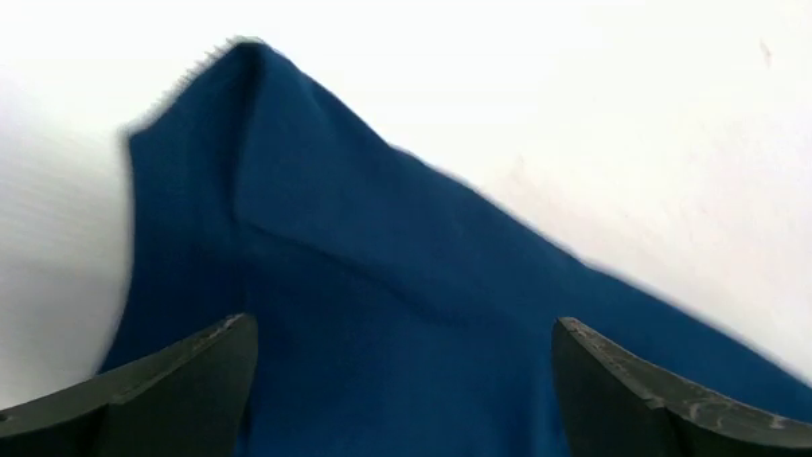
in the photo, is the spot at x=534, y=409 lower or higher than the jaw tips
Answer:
lower
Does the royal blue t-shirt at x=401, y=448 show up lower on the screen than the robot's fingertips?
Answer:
yes
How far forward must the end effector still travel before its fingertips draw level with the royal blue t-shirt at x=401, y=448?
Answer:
0.7 in
